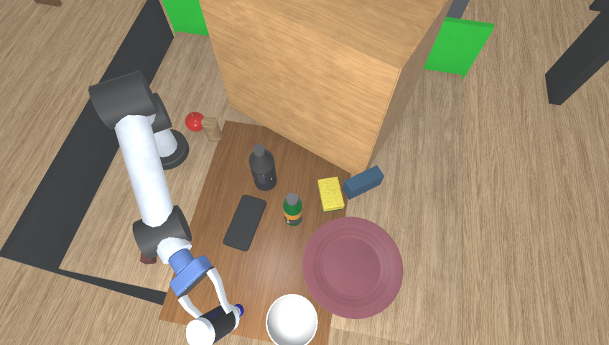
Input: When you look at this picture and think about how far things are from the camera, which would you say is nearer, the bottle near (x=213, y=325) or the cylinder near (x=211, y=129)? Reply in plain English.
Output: The bottle, by the look of it.
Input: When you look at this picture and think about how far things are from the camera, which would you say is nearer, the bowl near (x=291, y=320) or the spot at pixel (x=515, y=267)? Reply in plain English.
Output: The bowl near (x=291, y=320), by the look of it.
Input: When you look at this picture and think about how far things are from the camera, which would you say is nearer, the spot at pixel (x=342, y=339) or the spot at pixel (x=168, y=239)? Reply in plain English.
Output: The spot at pixel (x=168, y=239), by the look of it.
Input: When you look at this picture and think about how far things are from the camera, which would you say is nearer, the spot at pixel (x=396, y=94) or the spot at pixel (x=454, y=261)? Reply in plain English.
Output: The spot at pixel (x=396, y=94), by the look of it.
